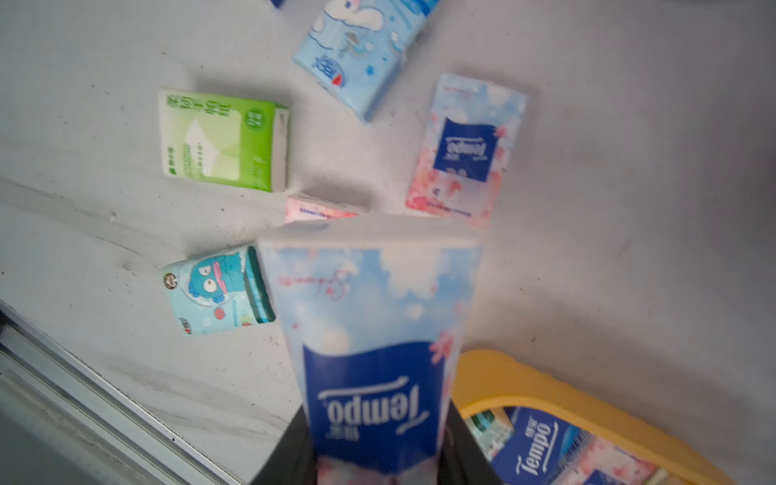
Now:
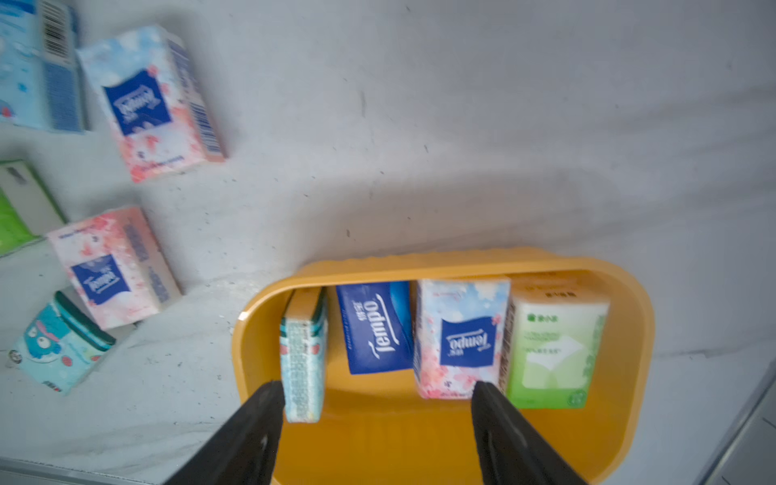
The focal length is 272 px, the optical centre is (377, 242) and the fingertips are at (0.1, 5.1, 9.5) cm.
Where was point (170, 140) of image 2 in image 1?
[470, 195]
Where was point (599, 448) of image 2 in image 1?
out of view
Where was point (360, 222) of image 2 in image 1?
[550, 338]
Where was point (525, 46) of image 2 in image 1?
out of view
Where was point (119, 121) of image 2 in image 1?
[439, 153]
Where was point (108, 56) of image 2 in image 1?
[470, 96]
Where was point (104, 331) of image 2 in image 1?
[271, 307]
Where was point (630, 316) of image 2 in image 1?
out of view
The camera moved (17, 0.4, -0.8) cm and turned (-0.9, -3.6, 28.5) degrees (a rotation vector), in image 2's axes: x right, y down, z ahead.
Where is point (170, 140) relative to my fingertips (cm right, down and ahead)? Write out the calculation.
Same point in image 1: (470, 195)
Lens distortion: small
Corrected for the turn = (470, 195) rotated by (0.9, 3.6, -28.5) degrees = (453, 146)
Parallax in x = 453 - 170 = 283 px
Pixels from centre = 453 - 377 = 76 px
Depth = (focal length * move right - pixels from centre * move ahead) / parallax = (272 * 17 - 76 * (-0.8)) / 283 = (4624 - (-60.8)) / 283 = 4684.8 / 283 = 16.6 cm
Right of the camera ≈ -12.7 cm
Down from the camera ≈ -5.8 cm
Offset = (right, down, depth) - fingertips = (-12.7, -5.8, 16.6) - (0.1, 5.1, 9.5) = (-12.8, -10.9, 7.1) cm
If I closed now, would that point be between the fingertips? no
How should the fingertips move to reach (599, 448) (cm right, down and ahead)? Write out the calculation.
Same point in image 1: out of view, so can't triangulate
Depth by eye ≈ 17.6 cm
Right of the camera ≈ 14.4 cm
Down from the camera ≈ 12.4 cm
Offset = (right, down, depth) - fingertips = (14.4, 12.4, 17.6) - (0.1, 5.1, 9.5) = (14.3, 7.3, 8.1) cm
If I closed now, would that point be between the fingertips? no
